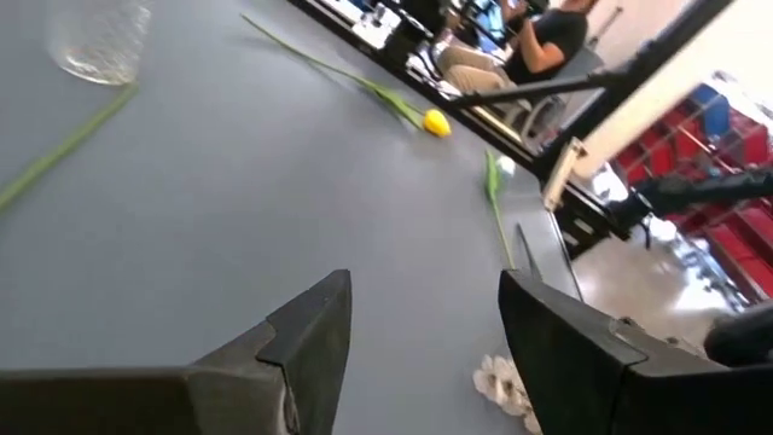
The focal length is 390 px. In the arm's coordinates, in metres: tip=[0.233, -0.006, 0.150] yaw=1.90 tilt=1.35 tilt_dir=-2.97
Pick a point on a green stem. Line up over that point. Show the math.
Green stem: at (44, 163)
Where the gripper would land: below the picture
Offset right in the picture ≈ -0.165 m
Offset up in the picture ≈ 0.132 m
Picture right, in the arm's axes = (cos(yaw), sin(yaw)) = (cos(1.90), sin(1.90)) = (-0.323, 0.946)
Picture up, in the arm's axes = (-sin(yaw), cos(yaw)) = (-0.946, -0.323)
Move = offset right × picture right + offset up × picture up = -0.165 × (-0.323, 0.946) + 0.132 × (-0.946, -0.323) = (-0.072, -0.199) m
Target = tip + move = (0.233, -0.006) + (-0.072, -0.199) = (0.161, -0.205) m
Length of the move = √((-0.072)² + (-0.199)²) = 0.212 m
Lined up to begin with (within 0.02 m)? 0.212 ≥ 0.02, so no
